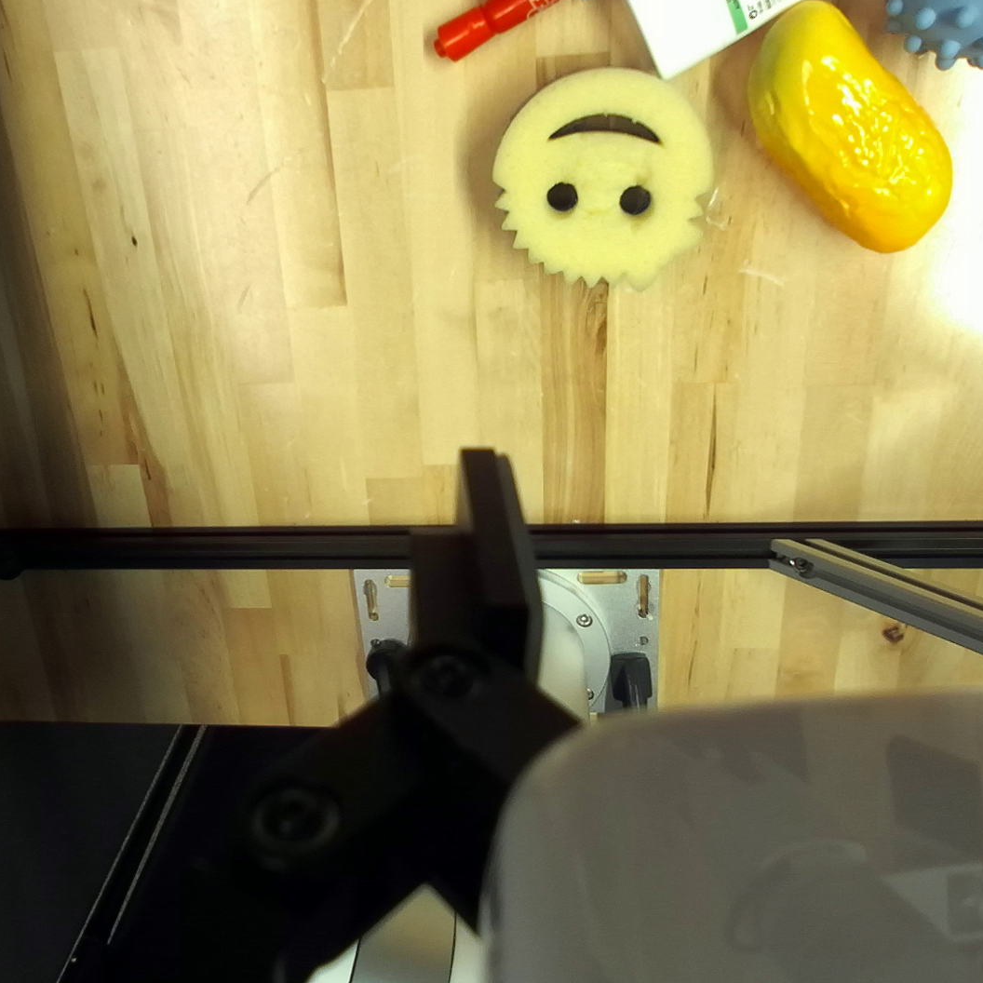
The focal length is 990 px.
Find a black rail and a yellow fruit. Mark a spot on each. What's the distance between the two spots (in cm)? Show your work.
Black rail: pixel (217, 549), depth ≈ 61.5 cm
Yellow fruit: pixel (853, 132), depth ≈ 43.6 cm
Gap in the image plane ≈ 36.5 cm
Depth gap = 61.5 − 43.6 = 17.9 cm
Distance = √(gap in the image plane² + depth gap²) = √(36.5² + 17.9²) = 40.7 cm
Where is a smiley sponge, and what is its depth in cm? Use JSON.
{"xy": [607, 174], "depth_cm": 47.0}
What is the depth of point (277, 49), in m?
0.498
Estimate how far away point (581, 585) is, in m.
0.600
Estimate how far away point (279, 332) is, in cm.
56.3
